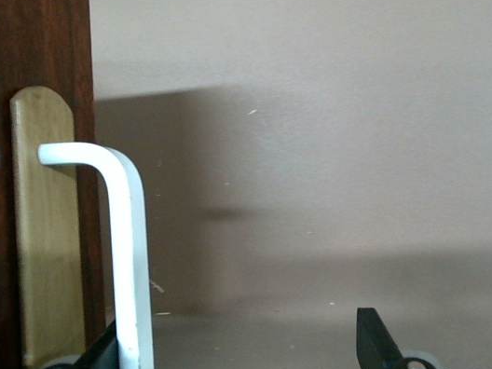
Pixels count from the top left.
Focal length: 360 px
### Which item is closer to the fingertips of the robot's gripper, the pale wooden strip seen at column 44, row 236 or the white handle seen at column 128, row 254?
white handle

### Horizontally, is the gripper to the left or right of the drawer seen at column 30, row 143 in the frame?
right

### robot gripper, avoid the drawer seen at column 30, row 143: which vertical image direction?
down

